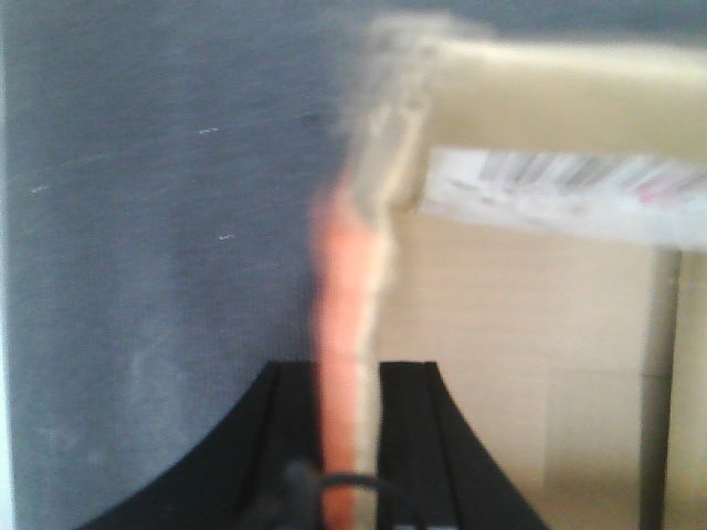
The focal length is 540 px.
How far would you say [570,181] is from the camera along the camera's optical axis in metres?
0.128

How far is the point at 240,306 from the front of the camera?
0.246m

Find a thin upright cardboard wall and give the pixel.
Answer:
[348,287]

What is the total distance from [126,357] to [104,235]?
0.190 ft

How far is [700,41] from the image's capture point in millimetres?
216

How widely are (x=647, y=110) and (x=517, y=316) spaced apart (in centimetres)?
14.8

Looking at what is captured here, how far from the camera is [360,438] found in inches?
3.26

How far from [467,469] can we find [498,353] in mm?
172

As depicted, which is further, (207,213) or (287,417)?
(207,213)

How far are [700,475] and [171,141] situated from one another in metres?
0.272

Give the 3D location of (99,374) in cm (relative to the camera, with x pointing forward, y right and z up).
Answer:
(25.9, -11.4, -6.3)

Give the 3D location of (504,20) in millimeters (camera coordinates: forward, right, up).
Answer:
(218, 65, 87)

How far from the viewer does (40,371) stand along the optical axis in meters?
0.262

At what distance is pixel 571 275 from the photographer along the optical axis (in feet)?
0.786

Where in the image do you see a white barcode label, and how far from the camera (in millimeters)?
(552, 188), 136 millimeters

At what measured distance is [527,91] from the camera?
10.3 centimetres

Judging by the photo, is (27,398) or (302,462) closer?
(302,462)

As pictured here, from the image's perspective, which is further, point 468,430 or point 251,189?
point 251,189

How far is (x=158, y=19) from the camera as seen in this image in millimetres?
249
